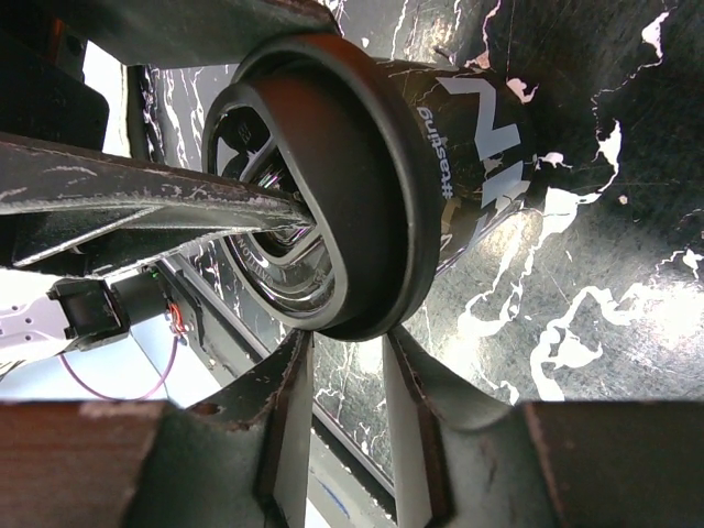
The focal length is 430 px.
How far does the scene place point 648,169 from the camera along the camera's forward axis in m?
0.140

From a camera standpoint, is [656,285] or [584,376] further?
[584,376]

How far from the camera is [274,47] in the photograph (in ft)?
0.358

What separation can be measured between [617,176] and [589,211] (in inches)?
0.63

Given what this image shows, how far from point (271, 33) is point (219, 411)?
0.094 m

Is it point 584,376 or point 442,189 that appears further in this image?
point 584,376

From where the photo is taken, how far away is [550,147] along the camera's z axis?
16.1 cm

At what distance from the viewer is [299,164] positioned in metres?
0.093

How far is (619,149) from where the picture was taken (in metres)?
0.145

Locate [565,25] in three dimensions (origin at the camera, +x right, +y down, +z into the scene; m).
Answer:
(0.071, -0.082, 0.144)

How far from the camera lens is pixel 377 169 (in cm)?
9.8

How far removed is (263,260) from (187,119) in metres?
0.307

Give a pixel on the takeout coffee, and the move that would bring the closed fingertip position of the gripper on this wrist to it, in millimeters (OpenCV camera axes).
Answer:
(462, 132), offset (32, -58, -26)

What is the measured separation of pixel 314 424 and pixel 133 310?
29.9 centimetres

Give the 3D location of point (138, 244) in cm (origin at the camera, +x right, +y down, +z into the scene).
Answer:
(-6.5, -0.7, 12.8)

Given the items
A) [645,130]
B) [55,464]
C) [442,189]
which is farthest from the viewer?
[645,130]

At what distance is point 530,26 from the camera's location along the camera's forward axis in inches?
5.99

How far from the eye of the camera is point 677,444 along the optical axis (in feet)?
0.104
